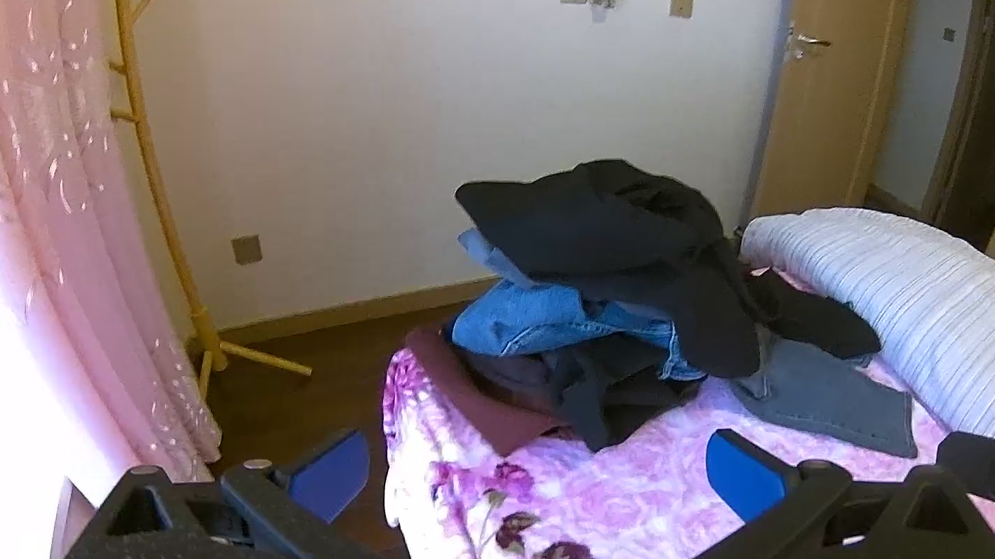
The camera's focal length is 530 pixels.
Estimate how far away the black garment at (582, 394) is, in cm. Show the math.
True span ≈ 11.2 cm
Edge pixels: (577, 344), (587, 445)
Apparent span = √((587 - 577)² + (445 - 344)²) = 101 px
Depth = focal length × true span / apparent span = 530 × 11.2 / 101 = 58.8 cm
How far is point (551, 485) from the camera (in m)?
0.574
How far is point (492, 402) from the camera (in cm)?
60.9
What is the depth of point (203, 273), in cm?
115.1
